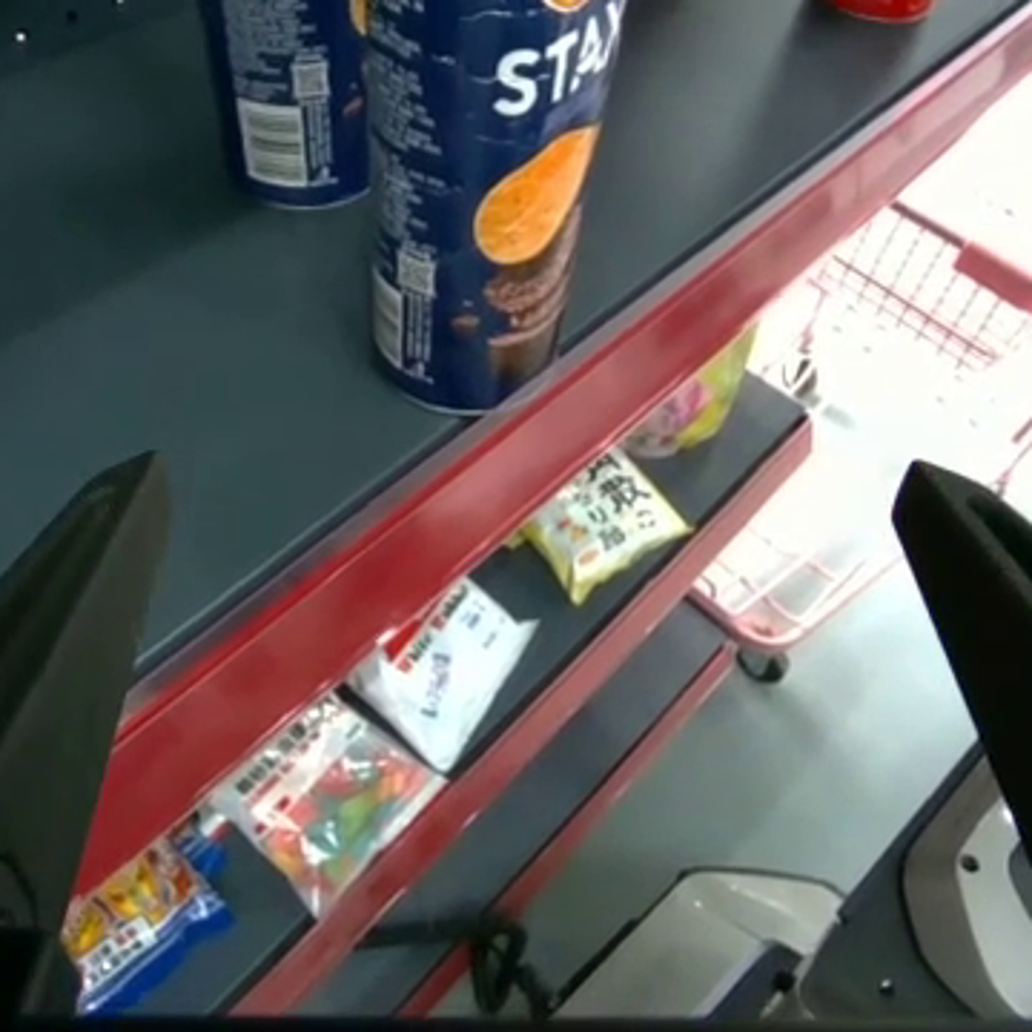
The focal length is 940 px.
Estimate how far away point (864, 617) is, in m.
1.417
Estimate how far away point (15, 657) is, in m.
0.088
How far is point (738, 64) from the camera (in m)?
0.470
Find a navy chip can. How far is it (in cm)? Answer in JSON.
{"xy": [485, 67], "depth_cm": 23.0}
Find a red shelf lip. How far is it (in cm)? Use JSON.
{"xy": [288, 643], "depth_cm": 28.7}
